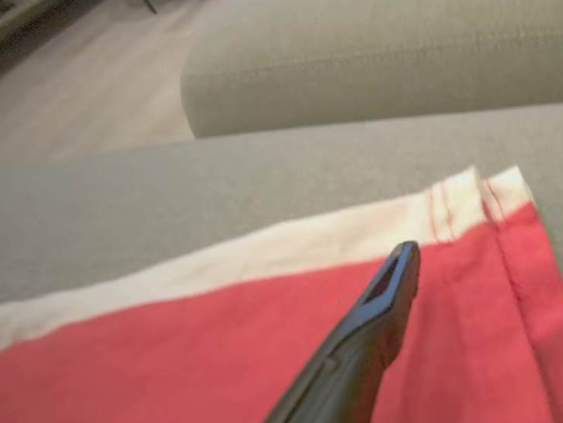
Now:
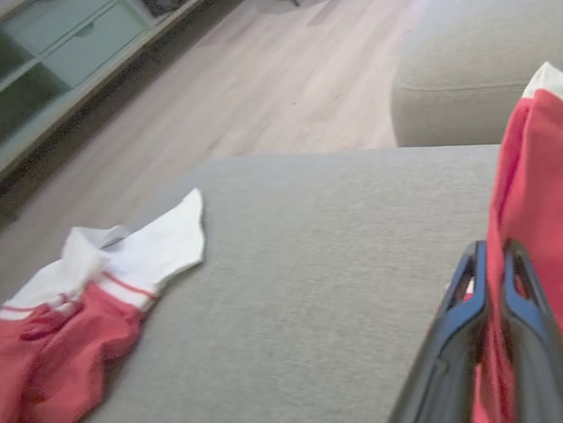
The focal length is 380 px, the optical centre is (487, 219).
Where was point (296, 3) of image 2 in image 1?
[152, 10]
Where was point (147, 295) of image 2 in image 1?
out of view
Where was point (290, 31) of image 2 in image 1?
[142, 39]
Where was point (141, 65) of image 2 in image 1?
out of view
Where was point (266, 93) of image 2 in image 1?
[104, 109]
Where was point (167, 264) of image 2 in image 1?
out of view
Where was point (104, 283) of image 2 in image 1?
out of view
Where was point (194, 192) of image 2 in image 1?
out of view
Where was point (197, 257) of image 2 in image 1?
out of view
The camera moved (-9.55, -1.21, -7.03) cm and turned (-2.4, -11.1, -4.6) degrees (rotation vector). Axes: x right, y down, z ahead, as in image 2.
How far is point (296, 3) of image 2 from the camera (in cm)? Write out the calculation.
Match in image 1: (152, 10)
Lens distortion: too large to triangulate
Estimated depth ≈ 176.8 cm
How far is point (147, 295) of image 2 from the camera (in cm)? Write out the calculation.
Match in image 1: out of view, so can't triangulate
Estimated depth ≈ 26.9 cm
